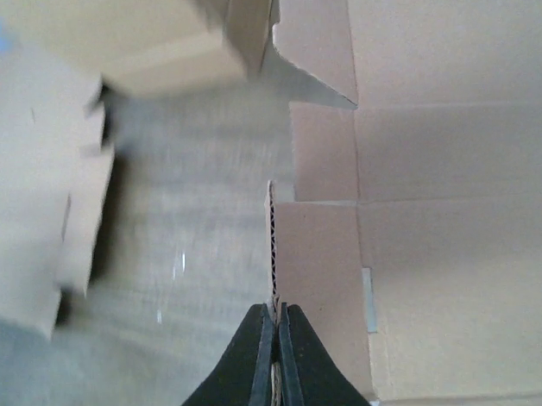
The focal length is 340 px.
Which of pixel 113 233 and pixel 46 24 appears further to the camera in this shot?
pixel 113 233

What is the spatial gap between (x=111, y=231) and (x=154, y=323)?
133mm

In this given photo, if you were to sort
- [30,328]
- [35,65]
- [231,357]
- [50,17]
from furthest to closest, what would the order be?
[35,65] → [30,328] → [50,17] → [231,357]

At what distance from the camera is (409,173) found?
16.3 centimetres

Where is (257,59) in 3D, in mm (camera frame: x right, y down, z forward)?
(-14, -152, 353)

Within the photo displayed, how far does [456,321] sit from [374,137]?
0.307 ft

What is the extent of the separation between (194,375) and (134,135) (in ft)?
0.96

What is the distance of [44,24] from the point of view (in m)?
0.30

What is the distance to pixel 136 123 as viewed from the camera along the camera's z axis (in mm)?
432

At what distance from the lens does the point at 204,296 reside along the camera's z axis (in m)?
0.33

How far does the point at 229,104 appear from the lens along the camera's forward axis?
1.201 feet

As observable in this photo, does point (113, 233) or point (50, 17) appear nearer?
point (50, 17)

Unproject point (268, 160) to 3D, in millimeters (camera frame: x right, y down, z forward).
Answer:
(-2, -41, 328)

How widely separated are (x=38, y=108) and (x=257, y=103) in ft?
1.39

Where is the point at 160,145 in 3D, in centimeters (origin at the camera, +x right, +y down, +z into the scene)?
(-13.2, -7.0, 40.3)

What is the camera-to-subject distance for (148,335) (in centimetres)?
35.5

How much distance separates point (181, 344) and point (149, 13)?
1.002 feet

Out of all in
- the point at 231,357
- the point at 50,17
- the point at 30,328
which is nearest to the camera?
the point at 231,357

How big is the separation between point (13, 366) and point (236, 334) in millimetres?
544

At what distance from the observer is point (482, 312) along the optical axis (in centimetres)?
15.0

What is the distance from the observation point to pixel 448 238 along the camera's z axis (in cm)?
15.7

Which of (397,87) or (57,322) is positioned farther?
(57,322)

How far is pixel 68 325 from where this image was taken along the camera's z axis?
41.6 centimetres
